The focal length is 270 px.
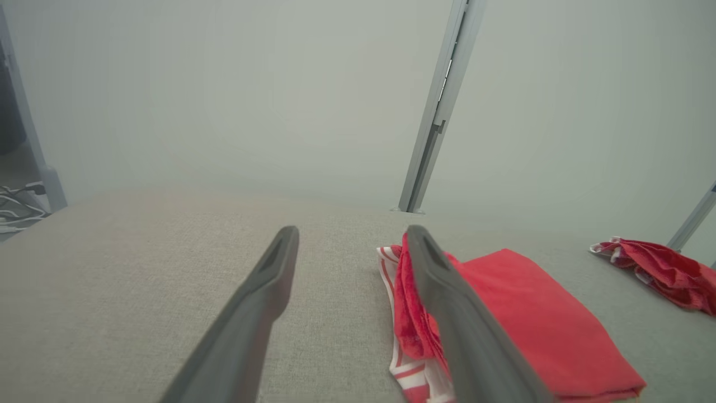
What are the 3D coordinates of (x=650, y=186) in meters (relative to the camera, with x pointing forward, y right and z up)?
(0.827, 0.920, 0.083)

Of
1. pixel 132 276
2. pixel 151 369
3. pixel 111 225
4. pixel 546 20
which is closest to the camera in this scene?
pixel 151 369

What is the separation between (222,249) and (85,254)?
134 millimetres

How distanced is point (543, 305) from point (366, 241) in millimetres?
209

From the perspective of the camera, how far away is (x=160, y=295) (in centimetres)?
23.8

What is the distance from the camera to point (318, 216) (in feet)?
1.377

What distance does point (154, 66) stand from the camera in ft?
1.881

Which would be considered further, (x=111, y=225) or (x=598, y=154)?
(x=598, y=154)

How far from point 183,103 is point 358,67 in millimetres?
411

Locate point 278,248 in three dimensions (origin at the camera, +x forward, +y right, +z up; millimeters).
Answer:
(88, -26, -11)

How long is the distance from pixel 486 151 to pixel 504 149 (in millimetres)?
50

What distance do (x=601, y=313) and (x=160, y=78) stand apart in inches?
34.81

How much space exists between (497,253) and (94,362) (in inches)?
14.35

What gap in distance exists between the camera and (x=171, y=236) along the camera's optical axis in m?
0.318

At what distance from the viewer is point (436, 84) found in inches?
26.20

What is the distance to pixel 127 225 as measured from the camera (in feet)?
1.066

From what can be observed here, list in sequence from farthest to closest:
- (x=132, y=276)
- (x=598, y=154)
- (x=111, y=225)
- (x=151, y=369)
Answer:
(x=598, y=154), (x=111, y=225), (x=132, y=276), (x=151, y=369)

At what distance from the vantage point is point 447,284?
7.7cm

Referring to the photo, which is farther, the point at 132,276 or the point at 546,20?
the point at 546,20

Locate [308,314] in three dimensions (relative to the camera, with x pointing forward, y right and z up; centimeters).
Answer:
(24.8, -4.7, -9.3)

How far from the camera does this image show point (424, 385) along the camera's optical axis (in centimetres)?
19.6

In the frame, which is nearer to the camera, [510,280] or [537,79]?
[510,280]

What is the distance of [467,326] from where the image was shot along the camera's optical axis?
0.214 ft
